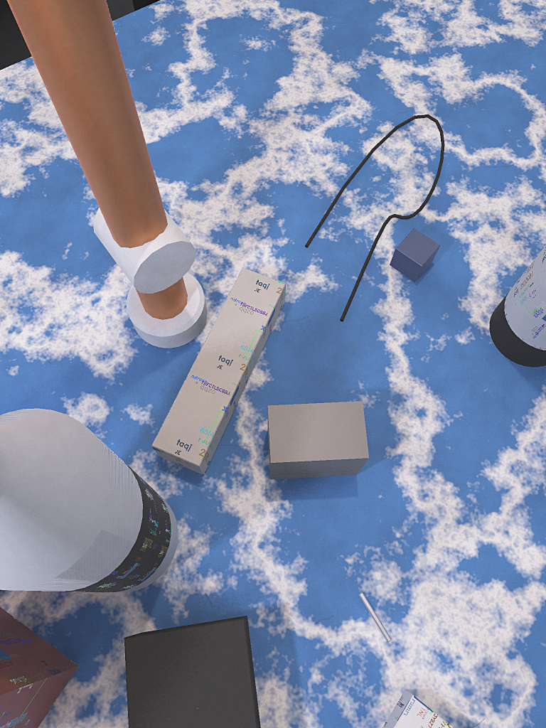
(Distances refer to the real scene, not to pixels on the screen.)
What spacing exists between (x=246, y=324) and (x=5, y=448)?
1.037 feet

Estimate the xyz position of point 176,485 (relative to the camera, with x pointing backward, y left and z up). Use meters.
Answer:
(-0.521, 0.086, -0.108)

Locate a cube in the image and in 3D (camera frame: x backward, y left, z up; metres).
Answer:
[414,254], at (-0.574, -0.138, 0.107)

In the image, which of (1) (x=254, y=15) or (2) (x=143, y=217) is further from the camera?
(1) (x=254, y=15)

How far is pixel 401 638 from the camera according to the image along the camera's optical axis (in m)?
0.478

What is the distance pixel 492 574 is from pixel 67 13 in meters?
0.493

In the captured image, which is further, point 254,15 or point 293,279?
point 254,15

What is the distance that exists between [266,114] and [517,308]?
1.198ft

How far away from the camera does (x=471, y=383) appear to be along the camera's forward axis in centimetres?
55.9

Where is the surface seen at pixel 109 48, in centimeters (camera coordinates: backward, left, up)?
(-28.8, 8.0, 15.5)

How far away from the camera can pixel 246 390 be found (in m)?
0.554

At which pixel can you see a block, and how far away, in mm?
[316, 439], 466 mm

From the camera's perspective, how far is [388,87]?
695mm

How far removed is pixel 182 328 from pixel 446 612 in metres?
0.333

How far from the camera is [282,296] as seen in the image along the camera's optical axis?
0.563m

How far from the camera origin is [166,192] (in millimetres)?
637

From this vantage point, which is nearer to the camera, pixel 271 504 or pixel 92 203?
pixel 271 504

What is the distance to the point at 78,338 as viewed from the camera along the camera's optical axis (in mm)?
573

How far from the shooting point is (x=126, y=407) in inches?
21.55
